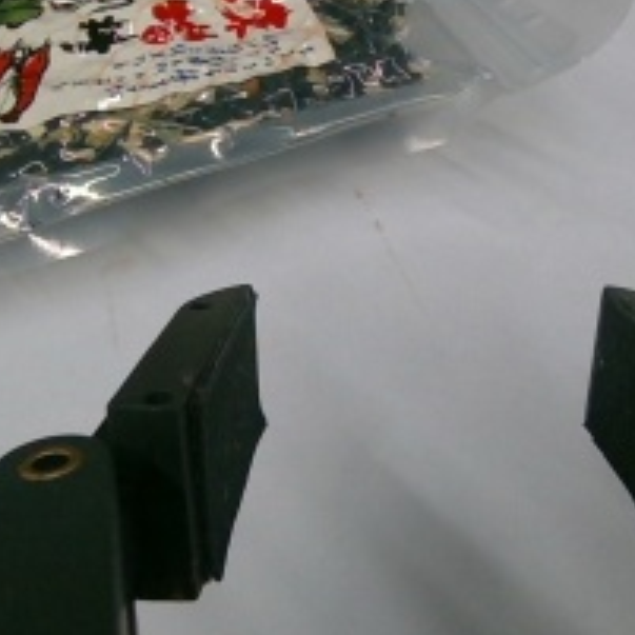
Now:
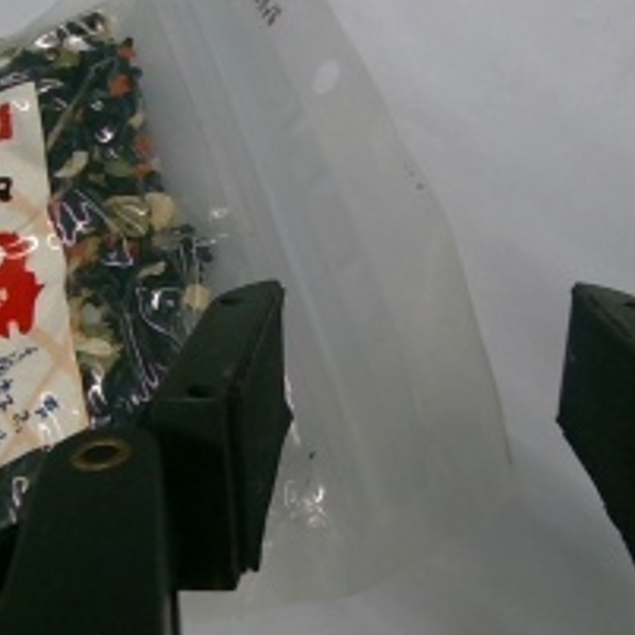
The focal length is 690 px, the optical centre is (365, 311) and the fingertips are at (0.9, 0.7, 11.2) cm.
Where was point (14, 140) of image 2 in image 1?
out of view
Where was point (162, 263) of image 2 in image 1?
[376, 6]
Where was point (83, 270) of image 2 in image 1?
[321, 4]
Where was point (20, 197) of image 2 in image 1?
out of view
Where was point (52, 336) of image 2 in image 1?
[305, 25]
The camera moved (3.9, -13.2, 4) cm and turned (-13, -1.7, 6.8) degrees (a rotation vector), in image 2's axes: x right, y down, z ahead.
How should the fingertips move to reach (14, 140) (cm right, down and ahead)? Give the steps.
Same point in image 1: out of view, so can't triangulate
Depth by eye ≈ 16.2 cm
Right of the camera = (x - centre x) · depth / focal length = (14 - 365) · 16.2 / 690 = -8.2 cm
Down from the camera = (y - centre y) · depth / focal length = (140 - 311) · 16.2 / 690 = -4.0 cm
From the fingertips = (right, down, depth) - fingertips = (-8.2, -4.0, 16.2) - (0.9, 0.7, 11.2) = (-9.1, -4.7, 5.0) cm
Would the fingertips close on that exact spot? no
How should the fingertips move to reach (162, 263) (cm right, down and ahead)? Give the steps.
Same point in image 1: (376, 6)
Lens distortion: small
Without the rotation = (376, 6) rotated by (13, 1.7, -6.8) degrees = (348, -206)
Parallax in y = -206 - 263 = -469 px
Pixels from centre = -206 - 311 = -517 px
Depth = (focal length · move down - pixels from centre · move ahead) / parallax = (690 · (-13.2) - (-517) · 4) / (-469) = (-9108 - (-2068)) / (-469) = -7040 / (-469) = 15.0 cm
Right of the camera = (x - centre x) · depth / focal length = (162 - 365) · 15.0 / 690 = -4.4 cm
Down from the camera = (y - centre y) · depth / focal length = (263 - 311) · 15.0 / 690 = -1.0 cm
From the fingertips = (right, down, depth) - fingertips = (-4.4, -1.0, 15.0) - (0.9, 0.7, 11.2) = (-5.3, -1.7, 3.8) cm
Would the fingertips close on that exact spot? no
